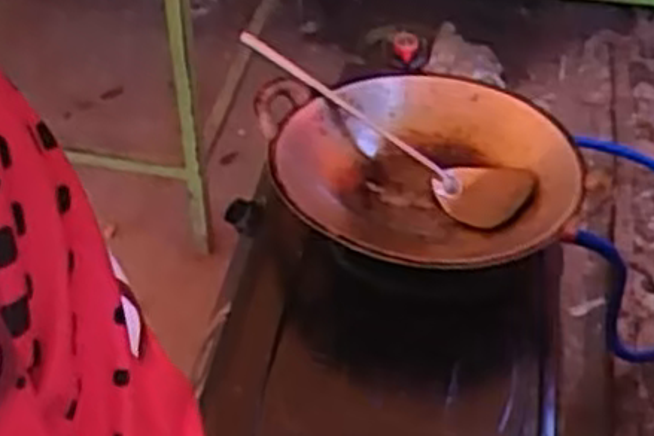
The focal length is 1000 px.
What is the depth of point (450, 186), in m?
1.101
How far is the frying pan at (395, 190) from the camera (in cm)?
109.6
